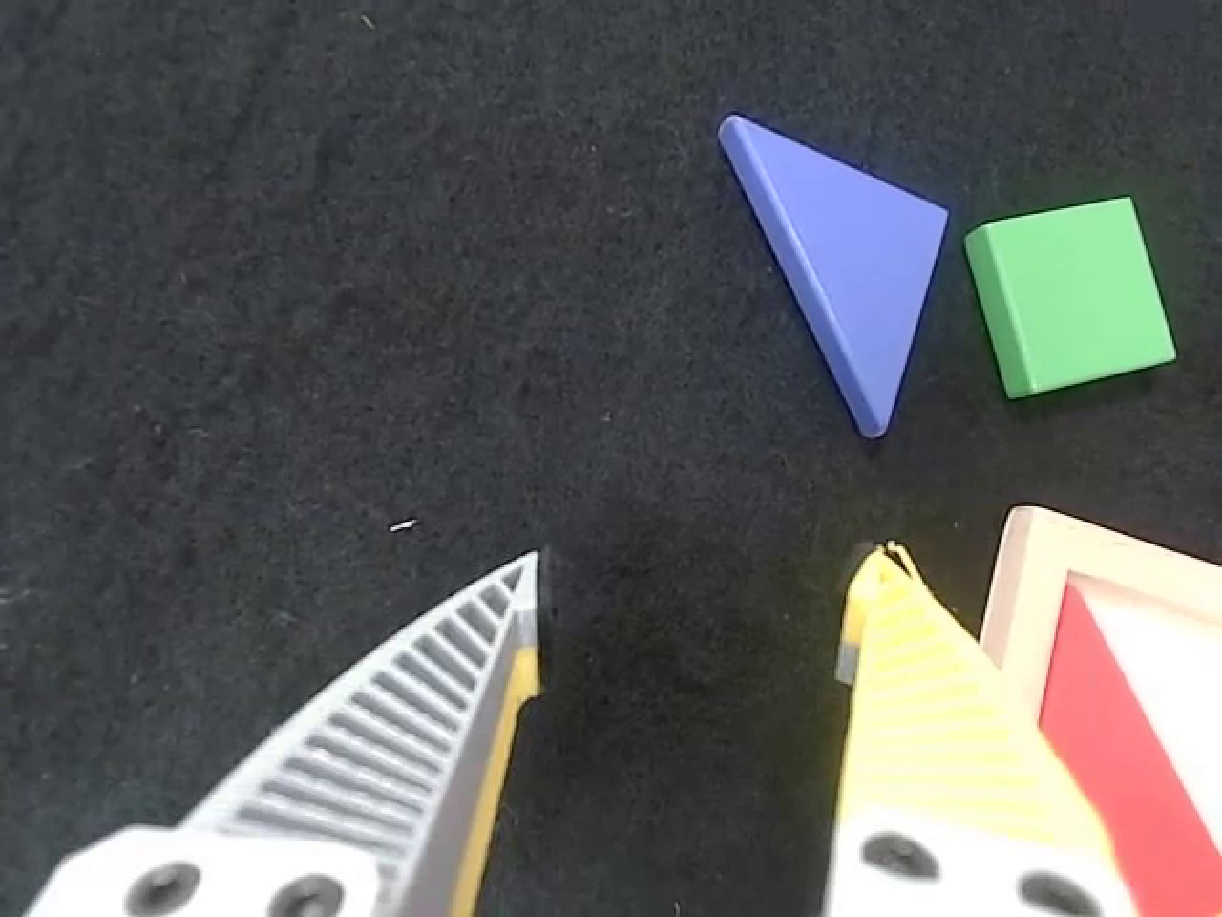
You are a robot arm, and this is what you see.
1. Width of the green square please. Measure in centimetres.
I'd put it at 3.5 cm.
